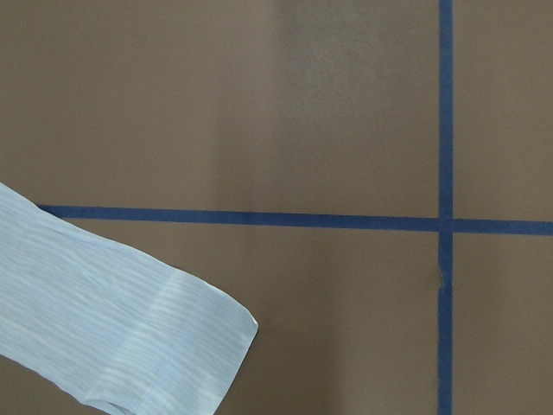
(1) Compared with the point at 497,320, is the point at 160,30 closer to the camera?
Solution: No.
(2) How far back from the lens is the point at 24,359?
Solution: 0.322m.
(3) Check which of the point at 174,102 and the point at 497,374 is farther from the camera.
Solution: The point at 174,102.
